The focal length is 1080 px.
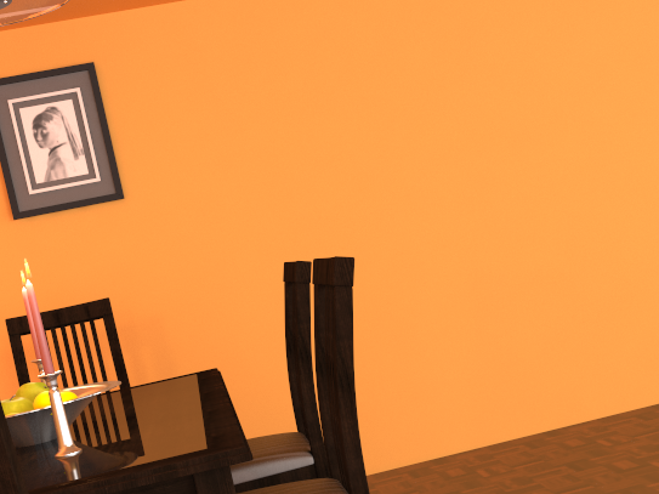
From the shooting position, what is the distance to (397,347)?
375 cm

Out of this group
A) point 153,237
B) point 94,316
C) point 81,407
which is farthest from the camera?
point 153,237

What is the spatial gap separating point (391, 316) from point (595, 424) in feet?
2.71

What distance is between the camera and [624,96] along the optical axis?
3.89 m

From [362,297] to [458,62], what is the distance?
0.89m

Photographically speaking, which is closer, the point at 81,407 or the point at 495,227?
the point at 81,407

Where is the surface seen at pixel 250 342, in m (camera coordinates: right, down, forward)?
(-0.27, 0.33, 3.69)

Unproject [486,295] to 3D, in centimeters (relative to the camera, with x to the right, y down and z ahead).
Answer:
(56, 17, 380)

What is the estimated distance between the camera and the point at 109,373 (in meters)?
3.62

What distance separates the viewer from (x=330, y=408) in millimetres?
1897

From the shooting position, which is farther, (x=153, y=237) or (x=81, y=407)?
(x=153, y=237)

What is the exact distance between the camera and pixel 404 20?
149 inches

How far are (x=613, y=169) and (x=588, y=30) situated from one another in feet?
1.64

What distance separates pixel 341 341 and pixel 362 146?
6.98 feet

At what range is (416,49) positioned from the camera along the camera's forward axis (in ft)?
12.4

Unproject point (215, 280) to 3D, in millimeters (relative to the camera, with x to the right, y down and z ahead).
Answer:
(-387, 117, 3677)

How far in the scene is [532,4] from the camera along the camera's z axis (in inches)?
152

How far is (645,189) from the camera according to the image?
3.89 meters

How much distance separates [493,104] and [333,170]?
24.4 inches

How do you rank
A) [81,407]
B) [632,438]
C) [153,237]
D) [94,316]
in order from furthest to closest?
[153,237] > [632,438] > [94,316] > [81,407]

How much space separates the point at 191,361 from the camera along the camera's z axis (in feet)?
12.0

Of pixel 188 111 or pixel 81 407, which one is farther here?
pixel 188 111

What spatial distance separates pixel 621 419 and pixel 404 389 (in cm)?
78
